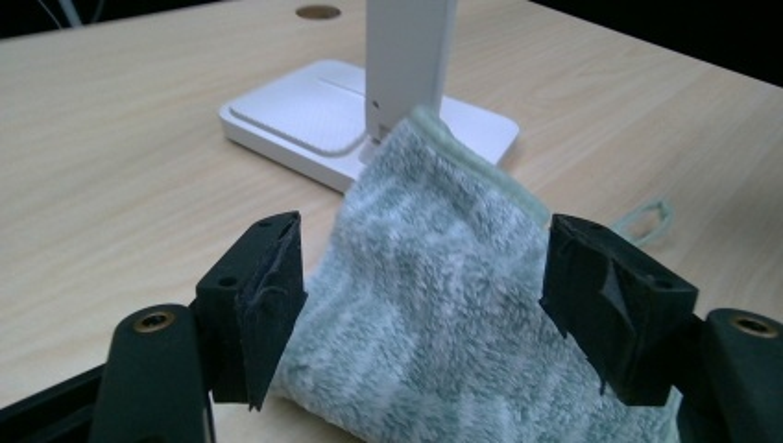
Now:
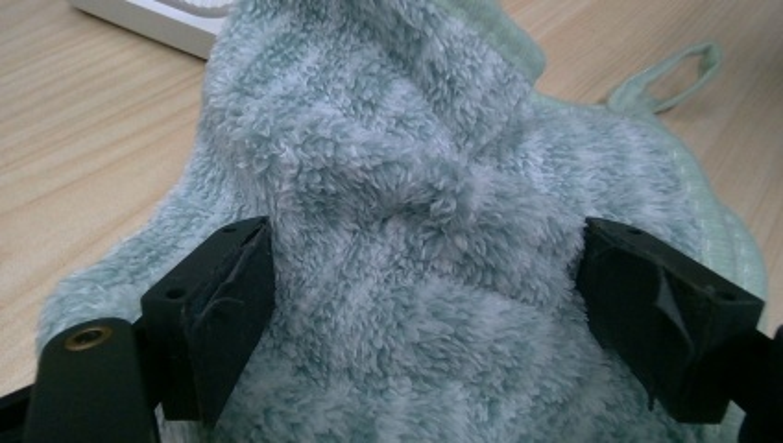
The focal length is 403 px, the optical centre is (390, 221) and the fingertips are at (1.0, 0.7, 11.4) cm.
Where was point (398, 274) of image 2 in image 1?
[465, 323]
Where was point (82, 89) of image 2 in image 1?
[236, 197]
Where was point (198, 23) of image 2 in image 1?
[320, 160]
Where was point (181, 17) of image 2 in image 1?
[309, 155]
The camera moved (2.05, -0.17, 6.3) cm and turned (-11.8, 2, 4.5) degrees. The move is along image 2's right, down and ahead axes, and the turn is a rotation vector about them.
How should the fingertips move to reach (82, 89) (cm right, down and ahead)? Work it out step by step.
Same point in image 1: (236, 197)
Lens distortion: small
Without the rotation = (236, 197) rotated by (11.8, -2, -4.5) degrees = (210, 124)
Disparity in x = 210 - 82 = 128 px
Pixels from centre = 210 - 390 = -180 px
Depth = (focal length × move right - pixels from centre × move ahead) / disparity = (403 × 2.05 - (-180) × 6.3) / 128 = (826.15 - (-1134)) / 128 = 1960.15 / 128 = 15.3 cm
Right of the camera ≈ -11.9 cm
Down from the camera ≈ -5.1 cm
From the fingertips = (right, down, depth) - fingertips = (-11.9, -5.1, 15.3) - (1.0, 0.7, 11.4) = (-12.9, -5.8, 3.9) cm
Is that point where the fingertips would close? no
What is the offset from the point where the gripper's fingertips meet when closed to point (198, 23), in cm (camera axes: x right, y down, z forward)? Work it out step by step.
Same point in image 1: (320, 160)
Lens distortion: small
Without the rotation = (320, 160) rotated by (11.8, -2, -4.5) degrees = (293, 77)
Disparity in x = 293 - 198 = 95 px
Pixels from centre = 293 - 390 = -97 px
Depth = (focal length × move right - pixels from centre × move ahead) / disparity = (403 × 2.05 - (-97) × 6.3) / 95 = (826.15 - (-611.1)) / 95 = 1437.25 / 95 = 15.1 cm
Right of the camera = (x - centre x) × depth / focal length = (198 - 390) × 15.1 / 403 = -7.2 cm
Down from the camera = (y - centre y) × depth / focal length = (23 - 221) × 15.1 / 403 = -7.4 cm
From the fingertips = (right, down, depth) - fingertips = (-7.2, -7.4, 15.1) - (1.0, 0.7, 11.4) = (-8.2, -8.1, 3.7) cm
Is that point where the fingertips would close? no
